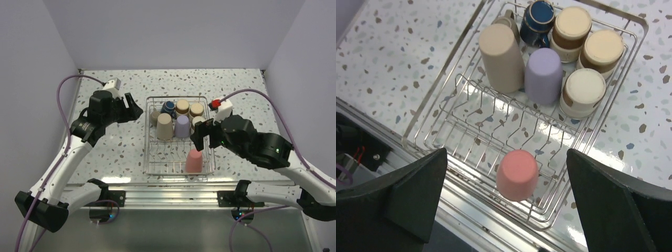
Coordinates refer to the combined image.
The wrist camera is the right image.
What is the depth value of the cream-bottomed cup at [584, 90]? It's 0.341 metres away.
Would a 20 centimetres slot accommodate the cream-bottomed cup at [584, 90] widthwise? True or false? True.
